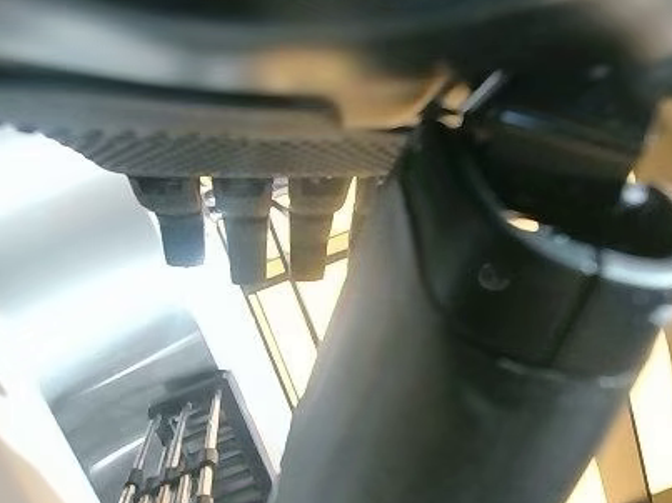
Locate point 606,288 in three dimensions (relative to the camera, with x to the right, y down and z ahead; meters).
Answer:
(0.024, 0.004, 0.047)

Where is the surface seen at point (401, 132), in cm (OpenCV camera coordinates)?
(0.8, -1.5, 6.8)

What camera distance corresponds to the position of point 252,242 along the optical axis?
132mm

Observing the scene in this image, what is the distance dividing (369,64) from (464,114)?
0.037 feet

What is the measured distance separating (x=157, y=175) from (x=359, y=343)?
5.4cm

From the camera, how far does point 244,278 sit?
0.480 feet

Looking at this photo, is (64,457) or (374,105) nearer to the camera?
(374,105)

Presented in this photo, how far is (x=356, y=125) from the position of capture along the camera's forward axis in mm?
63

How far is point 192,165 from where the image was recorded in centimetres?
8.2

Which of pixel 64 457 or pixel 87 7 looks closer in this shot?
pixel 87 7

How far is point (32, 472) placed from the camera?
3.68 inches

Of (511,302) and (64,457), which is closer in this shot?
(511,302)

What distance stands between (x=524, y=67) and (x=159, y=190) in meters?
0.08

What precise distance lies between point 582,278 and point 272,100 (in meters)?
0.04

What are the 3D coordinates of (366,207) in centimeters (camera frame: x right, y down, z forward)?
(0.6, -0.8, 10.2)

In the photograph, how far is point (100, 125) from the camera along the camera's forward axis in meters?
0.07

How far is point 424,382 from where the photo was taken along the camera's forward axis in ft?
0.18

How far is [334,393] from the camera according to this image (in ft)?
0.20

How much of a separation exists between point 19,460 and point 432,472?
8.1cm

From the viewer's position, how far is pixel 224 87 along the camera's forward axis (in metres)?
0.06
